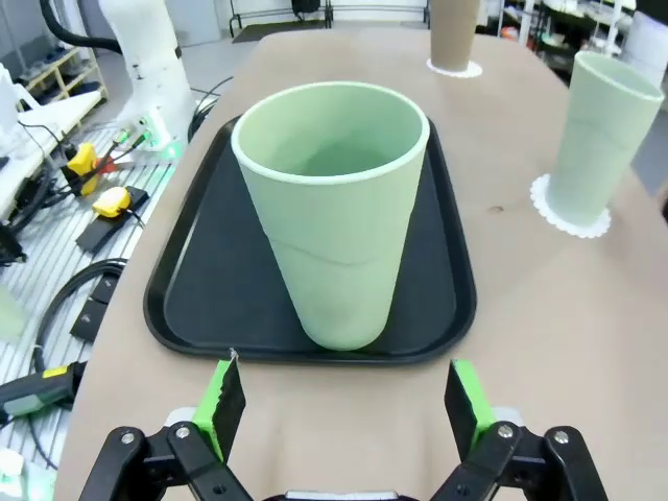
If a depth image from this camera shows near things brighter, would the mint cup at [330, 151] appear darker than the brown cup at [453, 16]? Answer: No.
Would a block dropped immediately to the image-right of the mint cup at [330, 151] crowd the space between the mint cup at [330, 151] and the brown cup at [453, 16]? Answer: Yes.
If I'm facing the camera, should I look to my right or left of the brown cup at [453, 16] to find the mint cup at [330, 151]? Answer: Right.
